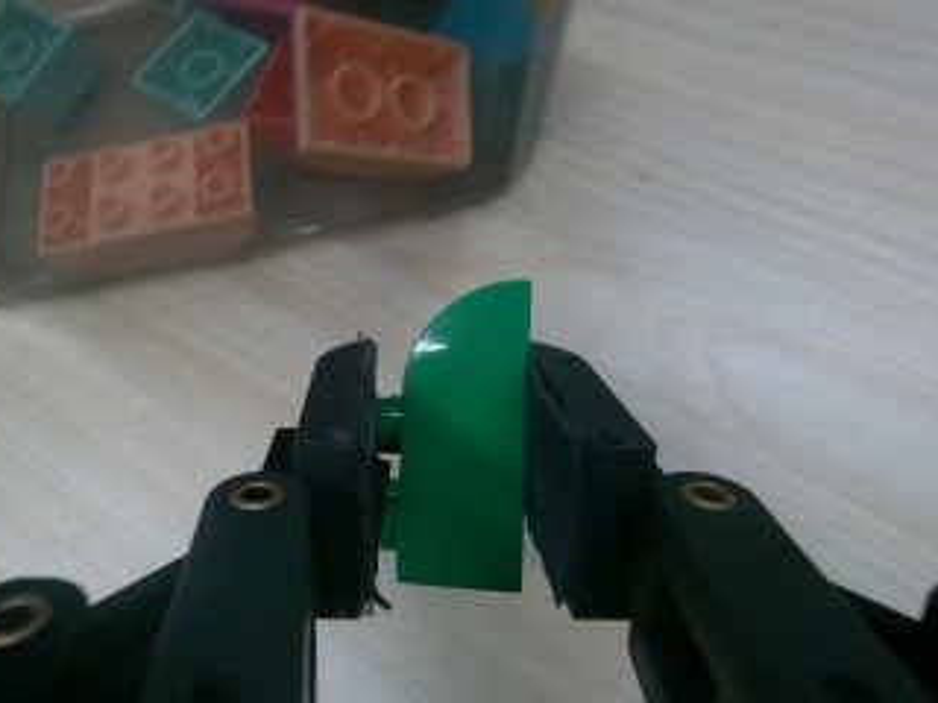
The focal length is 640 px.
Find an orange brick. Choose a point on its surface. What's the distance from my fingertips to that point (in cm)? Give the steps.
Where the fingertips would meet: at (442, 388), depth: about 11.2 cm
Orange brick: at (148, 200), depth: about 17.8 cm
Ahead = object depth - fingertip depth = 17.8 - 11.2 = 6.6 cm
Right of the fingertips: about -7.7 cm
Down from the fingertips: about -4.9 cm
Straight-line distance = sqrt(ahead^2 + right^2 + down^2) = sqrt(6.6^2 + (-7.7)^2 + (-4.9)^2) = 11.3 cm
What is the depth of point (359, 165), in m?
0.16
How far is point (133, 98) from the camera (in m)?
0.23
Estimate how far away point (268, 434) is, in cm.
17.8
